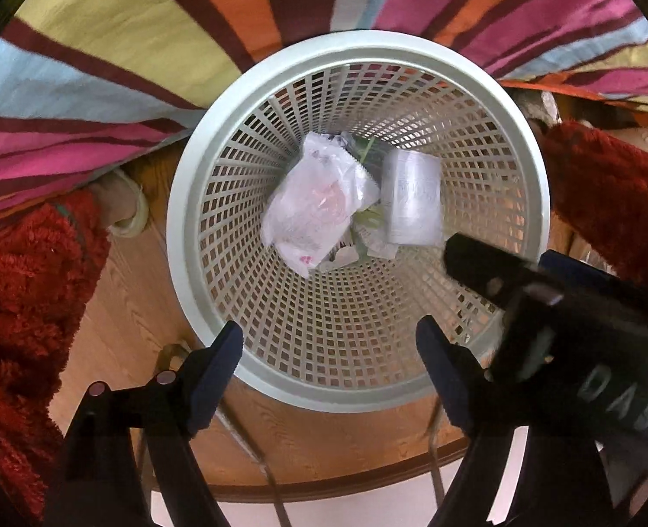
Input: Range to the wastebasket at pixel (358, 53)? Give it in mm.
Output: 99
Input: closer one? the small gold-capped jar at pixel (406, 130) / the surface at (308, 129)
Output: Not in view
